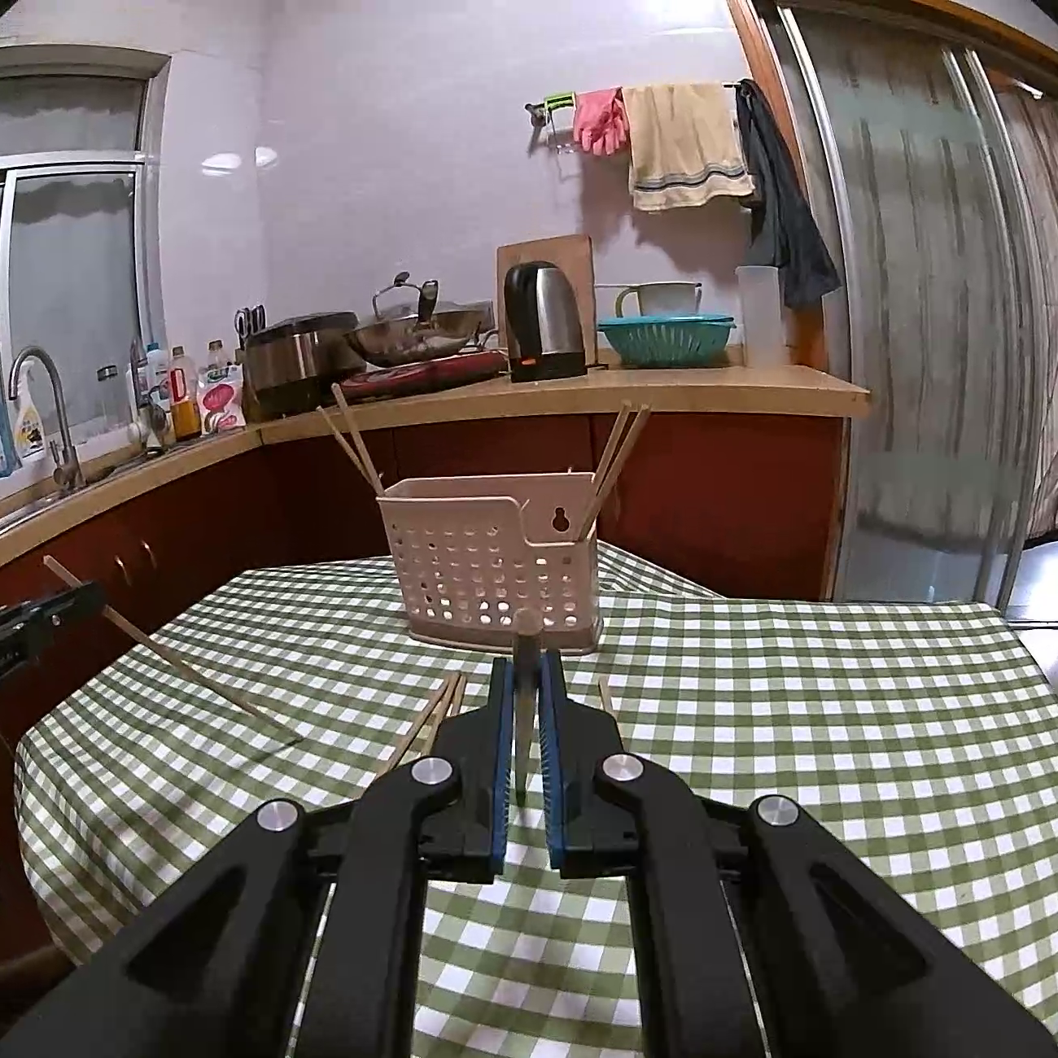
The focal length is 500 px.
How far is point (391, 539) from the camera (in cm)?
44.1
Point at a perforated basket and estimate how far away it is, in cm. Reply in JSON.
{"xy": [480, 548], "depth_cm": 40.8}
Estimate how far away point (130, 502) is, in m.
0.692
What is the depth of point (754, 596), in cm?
73.8
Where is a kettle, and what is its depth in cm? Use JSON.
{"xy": [544, 325], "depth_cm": 83.9}
